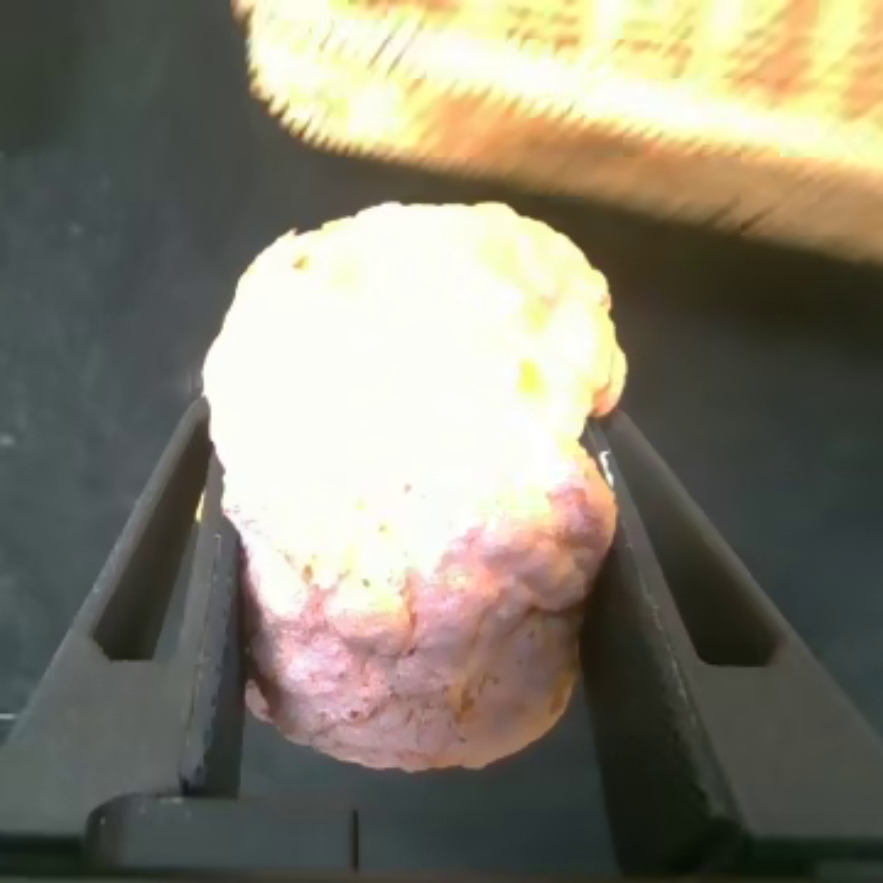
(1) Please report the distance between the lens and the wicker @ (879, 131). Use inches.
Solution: about 5.4 in
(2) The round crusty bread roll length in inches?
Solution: about 2.7 in
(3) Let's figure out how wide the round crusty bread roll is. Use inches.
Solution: about 1.7 in
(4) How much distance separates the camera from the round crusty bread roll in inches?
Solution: about 3.5 in
